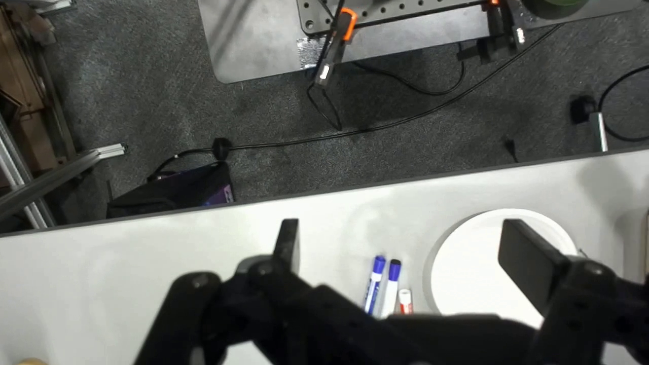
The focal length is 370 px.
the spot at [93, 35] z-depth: 1356mm
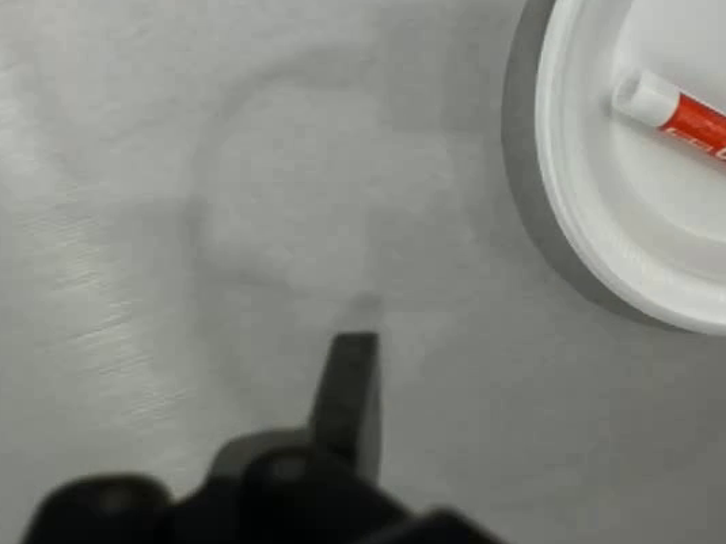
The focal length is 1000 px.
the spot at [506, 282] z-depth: 417mm
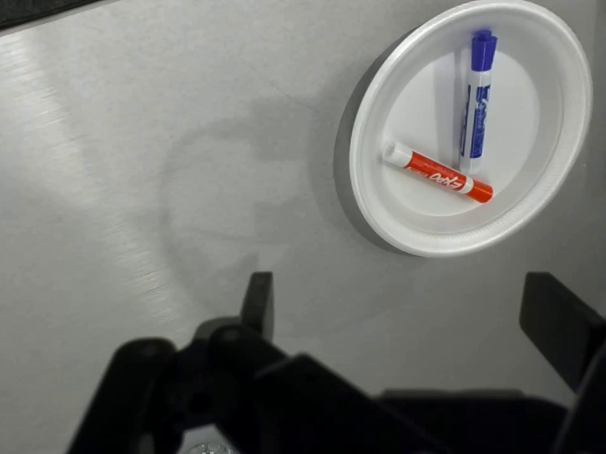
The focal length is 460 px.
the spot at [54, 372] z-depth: 424mm
